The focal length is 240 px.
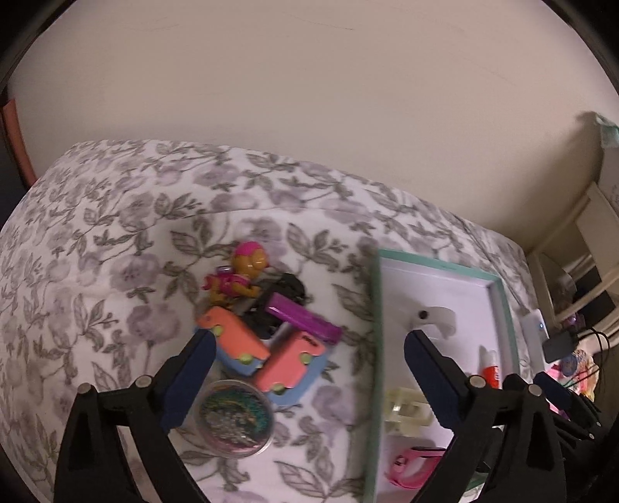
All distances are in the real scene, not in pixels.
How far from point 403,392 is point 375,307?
0.096 metres

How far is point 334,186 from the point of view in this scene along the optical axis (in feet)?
1.189

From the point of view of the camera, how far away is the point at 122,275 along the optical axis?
8.84 inches

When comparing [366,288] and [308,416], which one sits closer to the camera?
[308,416]

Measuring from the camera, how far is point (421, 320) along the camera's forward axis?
0.218m

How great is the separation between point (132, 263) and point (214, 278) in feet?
0.413

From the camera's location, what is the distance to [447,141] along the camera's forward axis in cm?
31.5

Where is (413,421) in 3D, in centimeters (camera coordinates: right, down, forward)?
(9.7, 14.4, 17.0)

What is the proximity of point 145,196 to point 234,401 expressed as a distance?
0.321 m

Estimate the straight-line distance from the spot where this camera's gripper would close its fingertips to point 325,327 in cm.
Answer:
9.9

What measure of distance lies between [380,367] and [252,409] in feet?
0.392

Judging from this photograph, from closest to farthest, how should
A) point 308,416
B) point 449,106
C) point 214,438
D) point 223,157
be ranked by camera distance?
point 214,438
point 308,416
point 449,106
point 223,157

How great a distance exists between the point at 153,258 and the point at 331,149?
32.6cm

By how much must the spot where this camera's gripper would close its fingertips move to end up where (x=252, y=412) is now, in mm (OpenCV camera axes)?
(-44, 82, 29)

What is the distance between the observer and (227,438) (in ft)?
0.482

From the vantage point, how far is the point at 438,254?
0.326 meters

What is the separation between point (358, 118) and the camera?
0.326 metres

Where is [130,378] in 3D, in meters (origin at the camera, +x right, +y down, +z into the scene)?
(-0.179, 0.113, 0.169)

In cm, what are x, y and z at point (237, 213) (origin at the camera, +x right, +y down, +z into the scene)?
(-9.4, -7.0, 29.8)

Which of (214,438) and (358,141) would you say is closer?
(214,438)

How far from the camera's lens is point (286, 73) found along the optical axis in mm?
283

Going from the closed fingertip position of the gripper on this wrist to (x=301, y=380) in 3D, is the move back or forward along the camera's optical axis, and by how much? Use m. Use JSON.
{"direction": "forward", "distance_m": 0.062}

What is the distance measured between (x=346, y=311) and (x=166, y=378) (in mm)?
208

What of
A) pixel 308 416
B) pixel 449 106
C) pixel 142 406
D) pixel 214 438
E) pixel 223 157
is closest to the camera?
pixel 142 406

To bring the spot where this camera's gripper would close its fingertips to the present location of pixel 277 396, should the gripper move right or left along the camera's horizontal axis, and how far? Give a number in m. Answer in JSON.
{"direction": "left", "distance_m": 0.026}

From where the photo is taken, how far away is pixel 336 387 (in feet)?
0.684

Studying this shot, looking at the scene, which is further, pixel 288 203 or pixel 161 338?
pixel 288 203
